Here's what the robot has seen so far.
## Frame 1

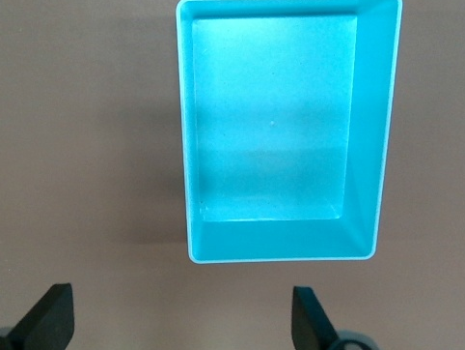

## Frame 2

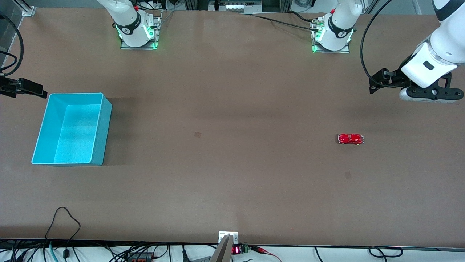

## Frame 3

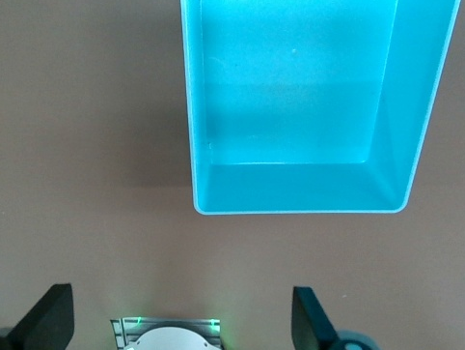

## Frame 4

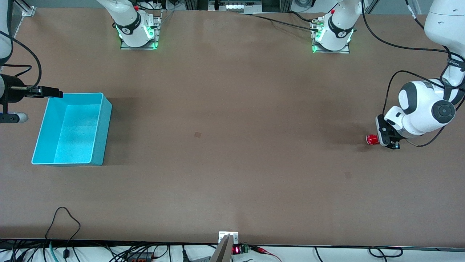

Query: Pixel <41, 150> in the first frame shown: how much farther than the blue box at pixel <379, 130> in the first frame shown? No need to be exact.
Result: 3 inches
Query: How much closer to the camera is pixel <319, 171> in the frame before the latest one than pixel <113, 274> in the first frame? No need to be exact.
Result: 4 inches
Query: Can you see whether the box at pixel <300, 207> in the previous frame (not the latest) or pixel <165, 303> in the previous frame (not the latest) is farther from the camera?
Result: pixel <165, 303> in the previous frame (not the latest)
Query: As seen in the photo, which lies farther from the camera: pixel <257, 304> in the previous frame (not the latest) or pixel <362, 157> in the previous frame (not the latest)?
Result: pixel <257, 304> in the previous frame (not the latest)
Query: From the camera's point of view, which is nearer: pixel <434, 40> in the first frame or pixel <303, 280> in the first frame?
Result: pixel <434, 40> in the first frame
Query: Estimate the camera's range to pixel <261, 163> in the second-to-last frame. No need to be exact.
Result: 20 inches
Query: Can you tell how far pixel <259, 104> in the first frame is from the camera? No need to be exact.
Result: 21 inches
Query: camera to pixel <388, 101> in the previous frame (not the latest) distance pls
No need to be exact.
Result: 18 inches
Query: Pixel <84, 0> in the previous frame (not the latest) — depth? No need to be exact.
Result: 16 inches
